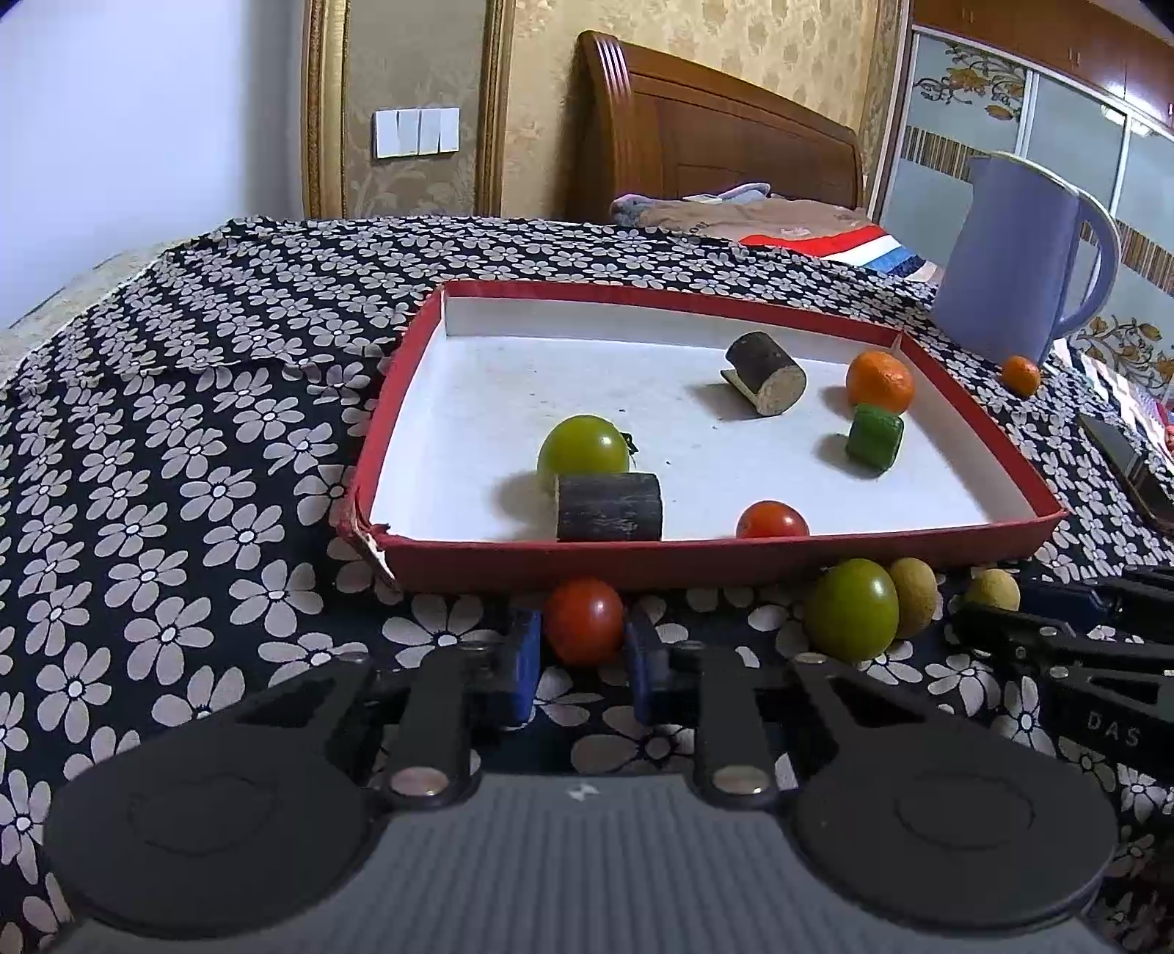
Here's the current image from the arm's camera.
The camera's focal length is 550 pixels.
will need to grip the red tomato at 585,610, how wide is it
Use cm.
Around 2.1 cm across.
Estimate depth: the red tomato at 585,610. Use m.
Maybe 0.143 m.
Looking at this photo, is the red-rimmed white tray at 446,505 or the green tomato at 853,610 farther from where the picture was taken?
The red-rimmed white tray, I'd say.
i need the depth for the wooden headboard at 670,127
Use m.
About 1.156 m from the camera.
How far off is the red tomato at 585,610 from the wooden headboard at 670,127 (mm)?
It comes to 1402 mm.
